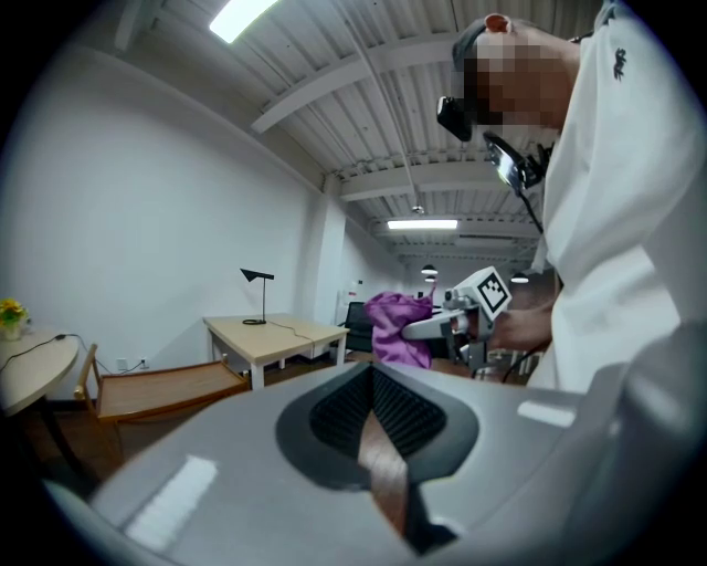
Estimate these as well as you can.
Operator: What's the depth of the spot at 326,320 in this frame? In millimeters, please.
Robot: Approx. 2348 millimeters.
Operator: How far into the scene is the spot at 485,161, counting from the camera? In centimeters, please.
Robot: Approx. 147.4 centimeters.
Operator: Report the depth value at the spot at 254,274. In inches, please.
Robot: Approx. 49.6 inches.
